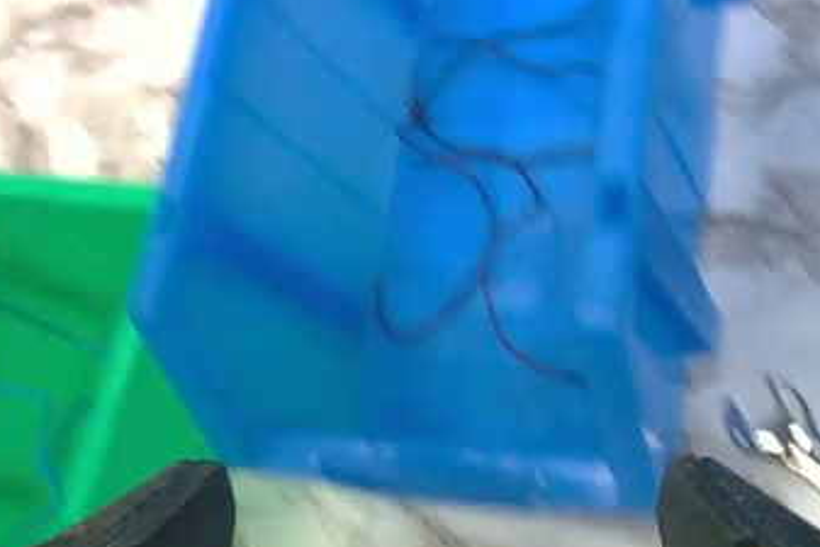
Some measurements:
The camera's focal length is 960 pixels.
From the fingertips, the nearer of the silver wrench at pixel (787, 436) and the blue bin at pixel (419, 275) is the silver wrench.
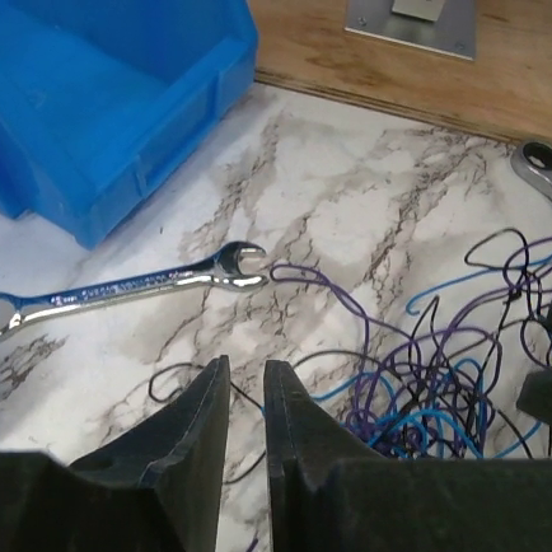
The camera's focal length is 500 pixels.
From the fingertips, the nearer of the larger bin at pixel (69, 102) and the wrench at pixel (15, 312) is the wrench.
